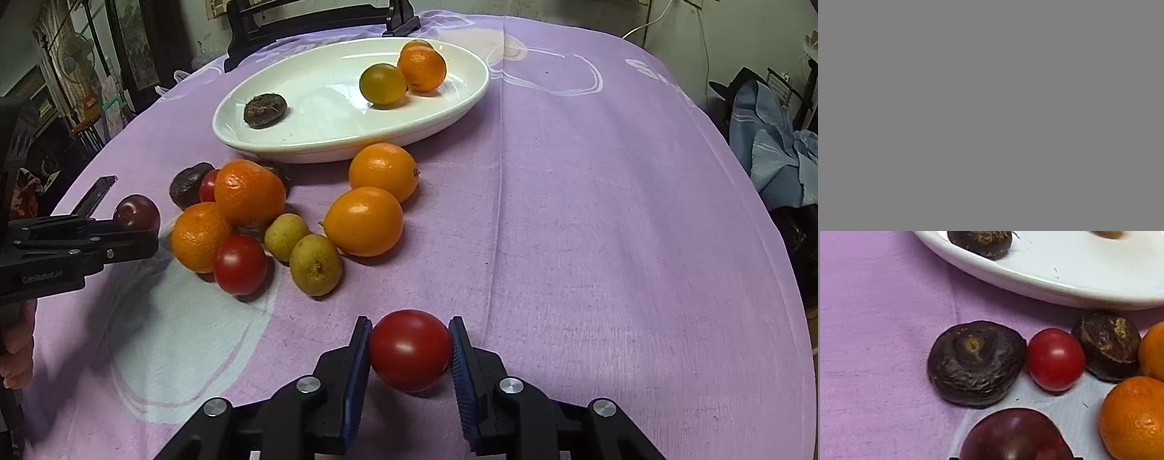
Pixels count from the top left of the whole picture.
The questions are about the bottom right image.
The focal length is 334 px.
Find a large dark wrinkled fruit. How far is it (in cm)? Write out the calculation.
Pixel: (975, 363)
Edges: (931, 350), (1018, 377)
Span in the image = √((1018 − 931)² + (377 − 350)²) = 91 px
Actual span ≈ 4.3 cm
Distance from the camera = focal length × actual span ÷ span in the image = 334 × 4.3 ÷ 91 = 15.8 cm
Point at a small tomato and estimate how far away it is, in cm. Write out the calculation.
Pixel: (1055, 358)
Edges: (1036, 333), (1072, 385)
Span in the image = √((1072 − 1036)² + (385 − 333)²) = 63 px
Actual span ≈ 3.1 cm
Distance from the camera = focal length × actual span ÷ span in the image = 334 × 3.1 ÷ 63 = 16.4 cm
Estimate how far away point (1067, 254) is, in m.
0.227
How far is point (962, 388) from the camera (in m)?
0.146
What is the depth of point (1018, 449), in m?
0.095
